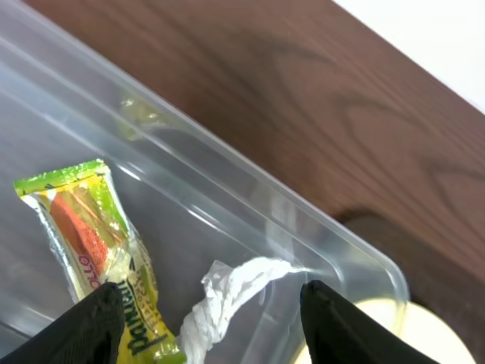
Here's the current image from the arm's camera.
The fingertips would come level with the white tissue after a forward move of 8.8 centimeters.
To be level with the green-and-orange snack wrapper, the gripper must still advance 8.1 centimeters.
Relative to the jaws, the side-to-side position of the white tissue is 1.5 centimeters right.
